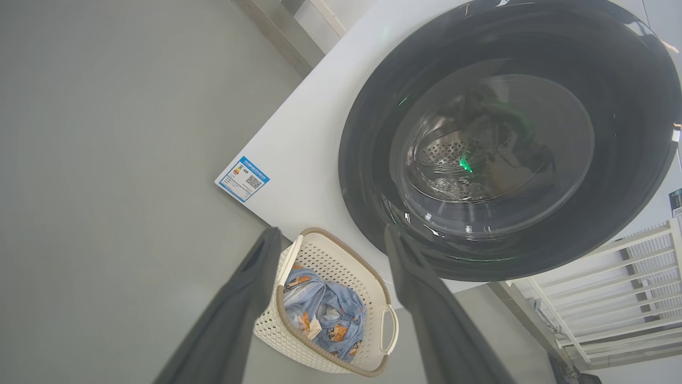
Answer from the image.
**From where the camera stands, is the spot at <226, 93> or the spot at <531, 47> closer?
[A] the spot at <531, 47>
[B] the spot at <226, 93>**
[A]

**From where the camera stands, is the spot at <204, 167> or the spot at <228, 140> closer?
[A] the spot at <204, 167>
[B] the spot at <228, 140>**
[A]

**From where the camera stands, is the spot at <458, 192> or the spot at <632, 148> closer?
[A] the spot at <458, 192>
[B] the spot at <632, 148>**
[B]

**please estimate depth for the spot at <445, 82>
[A] 22.8 inches
[B] 13.6 inches**
[B]

**Tell me the distance between the spot at <226, 93> and the spot at <204, 167>.
[A] 5.1 inches
[B] 23.2 inches
[C] 10.9 inches
[D] 49.3 inches**
[C]

